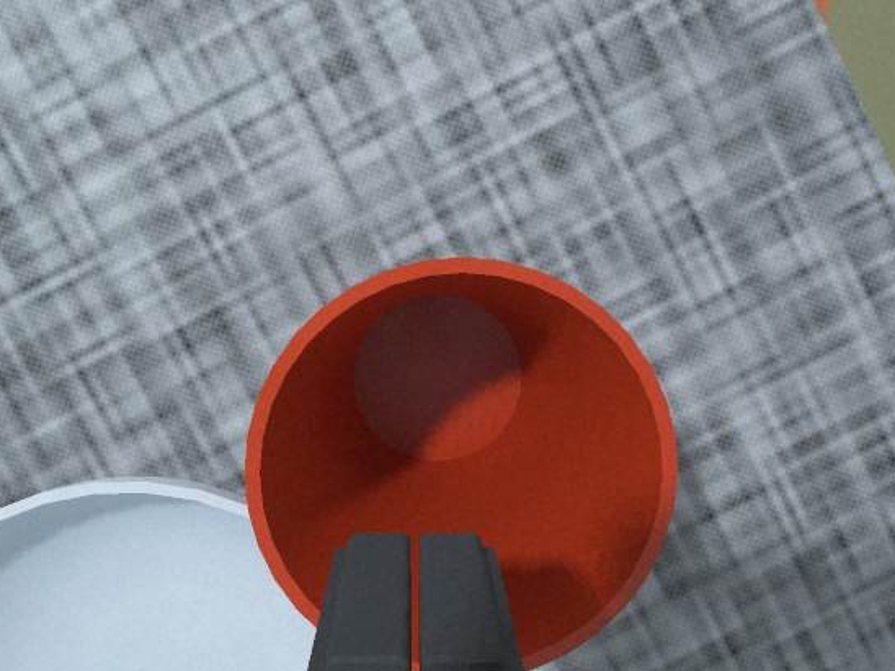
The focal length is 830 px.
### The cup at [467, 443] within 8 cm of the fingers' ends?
No

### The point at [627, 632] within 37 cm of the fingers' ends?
Yes

